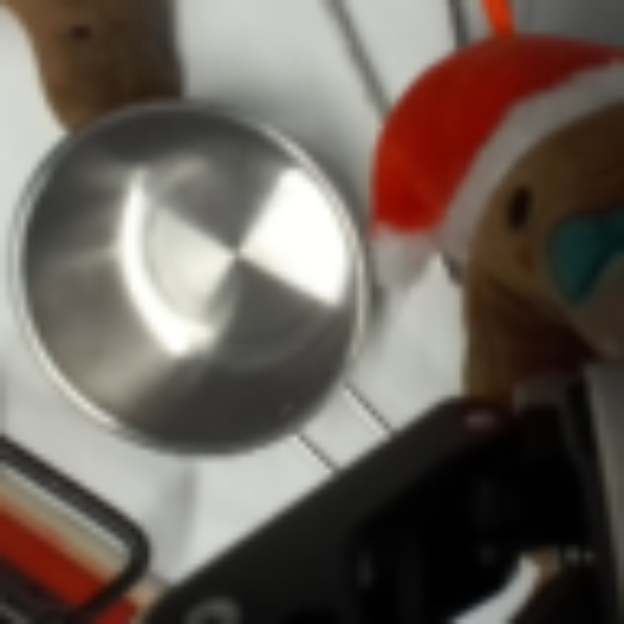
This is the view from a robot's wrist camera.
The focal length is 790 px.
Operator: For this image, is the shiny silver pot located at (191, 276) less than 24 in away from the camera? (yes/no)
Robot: yes
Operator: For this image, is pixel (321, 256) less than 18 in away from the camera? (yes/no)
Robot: yes
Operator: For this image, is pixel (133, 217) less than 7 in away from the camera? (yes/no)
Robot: no
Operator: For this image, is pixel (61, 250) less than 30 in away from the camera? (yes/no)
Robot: yes
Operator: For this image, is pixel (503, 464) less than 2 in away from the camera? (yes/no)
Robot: no
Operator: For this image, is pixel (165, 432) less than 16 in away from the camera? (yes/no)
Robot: yes
